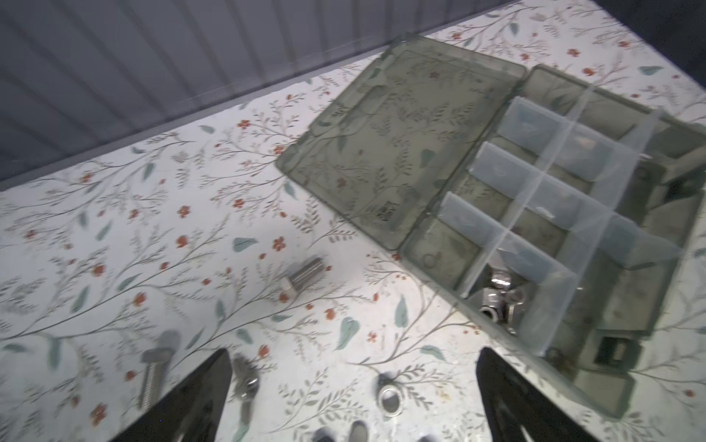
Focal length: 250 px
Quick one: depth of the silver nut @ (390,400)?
~23.0cm
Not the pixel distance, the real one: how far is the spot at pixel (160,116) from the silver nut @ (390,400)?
~51.1cm
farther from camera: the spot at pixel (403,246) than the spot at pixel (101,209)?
No
